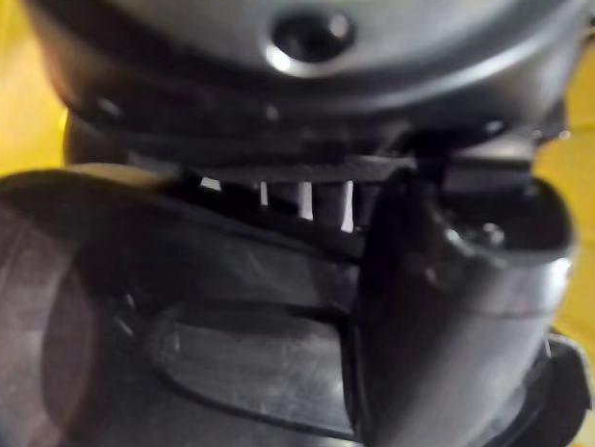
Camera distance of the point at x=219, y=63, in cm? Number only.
5
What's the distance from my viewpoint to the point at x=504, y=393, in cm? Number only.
5
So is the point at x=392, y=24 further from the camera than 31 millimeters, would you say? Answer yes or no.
Yes.
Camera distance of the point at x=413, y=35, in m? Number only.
0.04
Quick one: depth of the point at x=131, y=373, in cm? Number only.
8
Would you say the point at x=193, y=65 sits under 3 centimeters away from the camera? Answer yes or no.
No.
